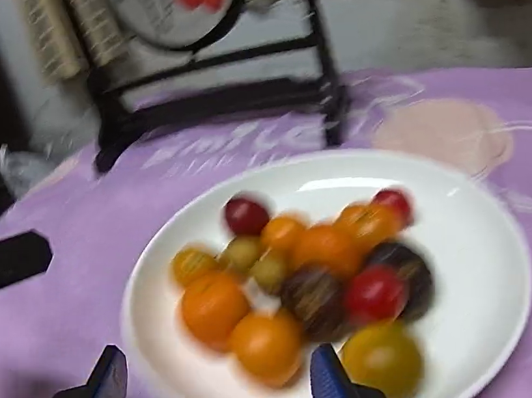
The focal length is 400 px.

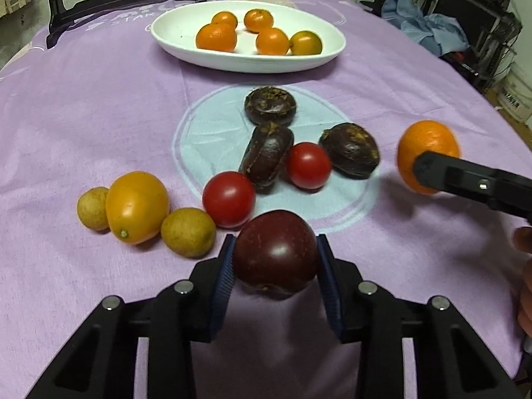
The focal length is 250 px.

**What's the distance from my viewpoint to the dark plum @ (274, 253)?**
Approximately 10 cm.

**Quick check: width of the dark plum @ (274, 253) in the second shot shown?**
Probably around 4 cm.

